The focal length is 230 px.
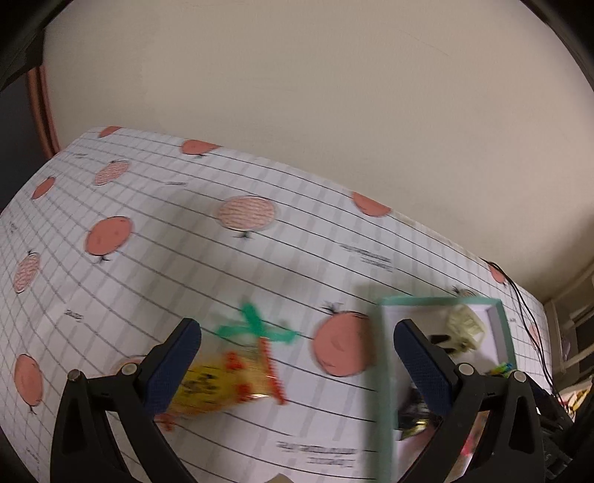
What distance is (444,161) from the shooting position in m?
0.278

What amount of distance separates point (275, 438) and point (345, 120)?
383 mm

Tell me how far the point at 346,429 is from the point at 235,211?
25.4 centimetres

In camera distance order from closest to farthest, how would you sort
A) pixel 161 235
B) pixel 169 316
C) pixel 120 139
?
pixel 169 316 < pixel 161 235 < pixel 120 139

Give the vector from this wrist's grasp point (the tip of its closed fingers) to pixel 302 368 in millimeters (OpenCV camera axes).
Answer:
(6, 59, 45)

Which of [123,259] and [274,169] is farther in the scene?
[274,169]

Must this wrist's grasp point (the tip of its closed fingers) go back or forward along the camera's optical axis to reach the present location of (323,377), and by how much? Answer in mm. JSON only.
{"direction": "forward", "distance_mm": 43}

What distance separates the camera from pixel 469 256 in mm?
307

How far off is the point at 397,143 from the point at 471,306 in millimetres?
256

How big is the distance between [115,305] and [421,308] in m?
0.312

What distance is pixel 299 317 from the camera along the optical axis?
0.661ft

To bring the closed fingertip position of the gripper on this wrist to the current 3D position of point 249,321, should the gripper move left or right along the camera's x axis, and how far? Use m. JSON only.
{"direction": "left", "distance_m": 0.040}

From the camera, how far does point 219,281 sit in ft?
0.676

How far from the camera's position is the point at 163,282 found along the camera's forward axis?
0.627ft

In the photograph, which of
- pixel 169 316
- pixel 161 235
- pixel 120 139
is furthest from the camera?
pixel 120 139

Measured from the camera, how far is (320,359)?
0.599ft

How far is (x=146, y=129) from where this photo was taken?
34.4cm

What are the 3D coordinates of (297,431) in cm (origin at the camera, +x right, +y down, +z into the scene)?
(0.1, 13.9, 14.2)

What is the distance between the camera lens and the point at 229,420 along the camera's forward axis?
0.452 feet

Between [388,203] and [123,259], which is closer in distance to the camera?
[123,259]

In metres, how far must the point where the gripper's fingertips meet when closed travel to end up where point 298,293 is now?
0.085

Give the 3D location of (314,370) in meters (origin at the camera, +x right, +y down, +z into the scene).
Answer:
(0.016, 0.097, 0.176)

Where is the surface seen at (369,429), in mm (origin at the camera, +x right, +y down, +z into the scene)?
(64, 151, 149)

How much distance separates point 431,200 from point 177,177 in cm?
40.4

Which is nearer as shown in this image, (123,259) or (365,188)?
(123,259)

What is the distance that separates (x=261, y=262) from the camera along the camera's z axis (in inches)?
8.93

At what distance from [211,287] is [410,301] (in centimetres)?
19.2
